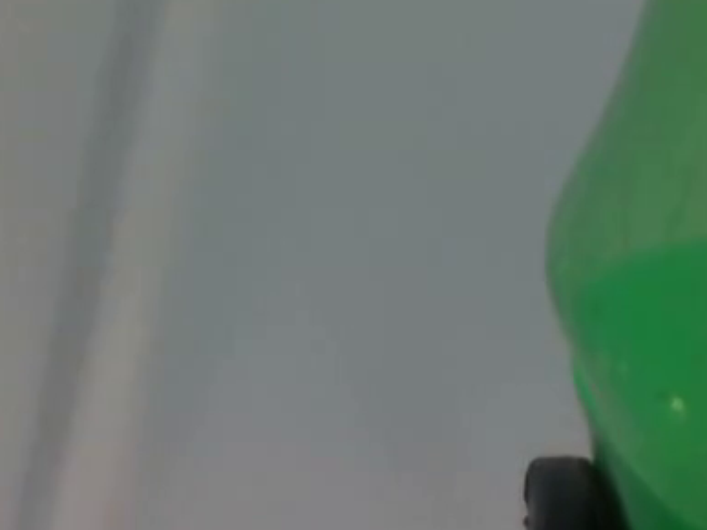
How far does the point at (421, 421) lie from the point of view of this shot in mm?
284 mm.
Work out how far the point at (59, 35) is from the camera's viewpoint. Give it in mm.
261 mm.
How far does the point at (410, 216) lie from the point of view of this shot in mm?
268 mm.
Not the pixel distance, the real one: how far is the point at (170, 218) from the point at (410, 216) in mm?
60 mm.
